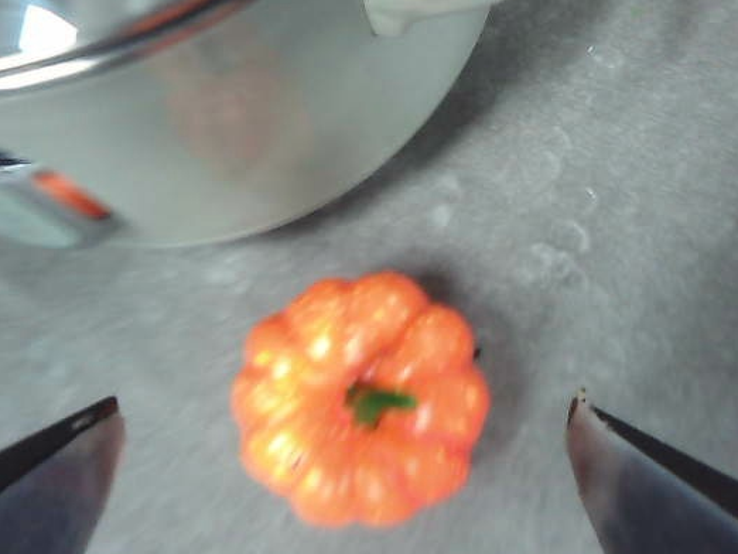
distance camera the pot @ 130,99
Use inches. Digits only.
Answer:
5.6
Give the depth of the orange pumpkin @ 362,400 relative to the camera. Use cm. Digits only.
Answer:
19.1
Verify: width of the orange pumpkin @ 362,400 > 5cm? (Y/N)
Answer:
Y.
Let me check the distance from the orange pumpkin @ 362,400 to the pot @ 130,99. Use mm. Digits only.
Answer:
104
